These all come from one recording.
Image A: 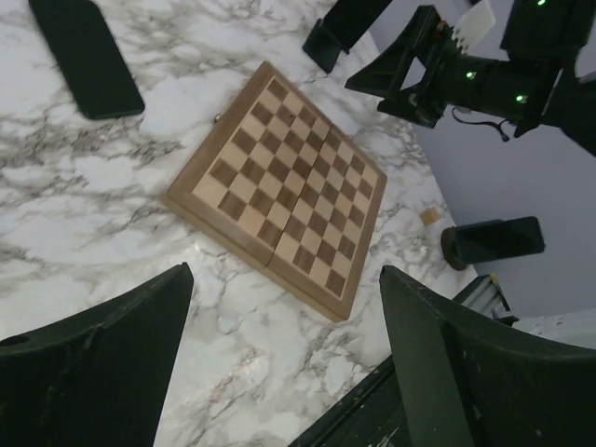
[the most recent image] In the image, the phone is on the left.
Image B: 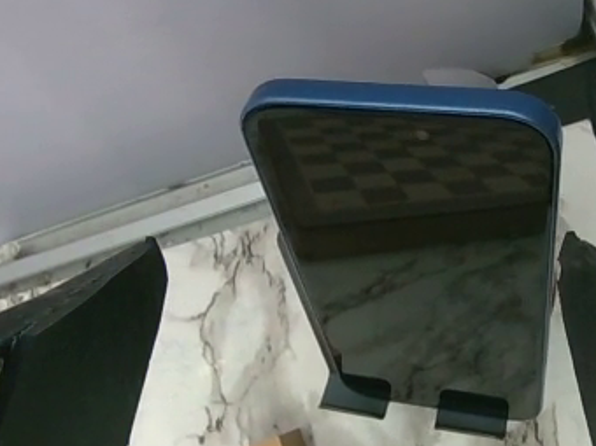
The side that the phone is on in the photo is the right.
